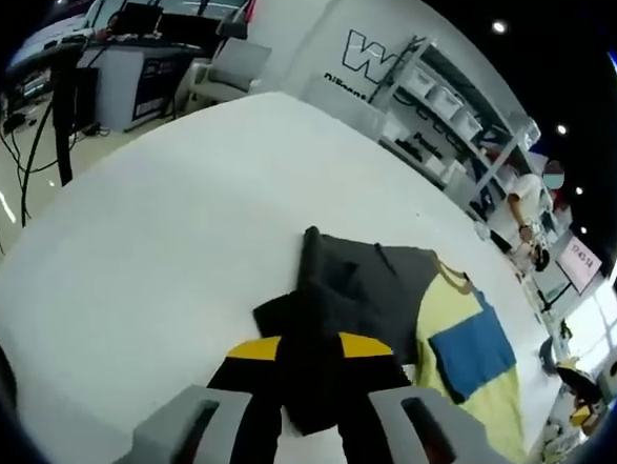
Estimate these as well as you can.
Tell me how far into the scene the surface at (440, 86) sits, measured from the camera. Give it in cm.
150.1 cm
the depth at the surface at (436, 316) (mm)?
219 mm
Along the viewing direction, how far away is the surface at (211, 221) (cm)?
17.1 cm
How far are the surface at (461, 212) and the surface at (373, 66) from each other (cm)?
198.2 cm
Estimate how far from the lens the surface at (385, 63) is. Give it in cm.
187.8 cm
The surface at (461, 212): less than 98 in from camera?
yep
